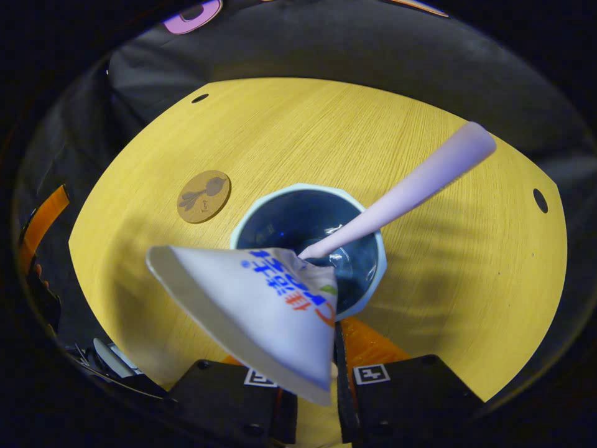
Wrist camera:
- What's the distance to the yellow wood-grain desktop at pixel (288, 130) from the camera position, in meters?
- about 0.26 meters
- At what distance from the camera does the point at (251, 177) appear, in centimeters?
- about 24 centimeters
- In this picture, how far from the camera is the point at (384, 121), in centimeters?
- about 25 centimeters
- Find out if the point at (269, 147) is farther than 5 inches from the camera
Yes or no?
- yes
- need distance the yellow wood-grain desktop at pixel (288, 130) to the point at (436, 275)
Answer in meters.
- about 0.28 meters
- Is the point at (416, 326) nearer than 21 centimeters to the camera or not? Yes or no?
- yes
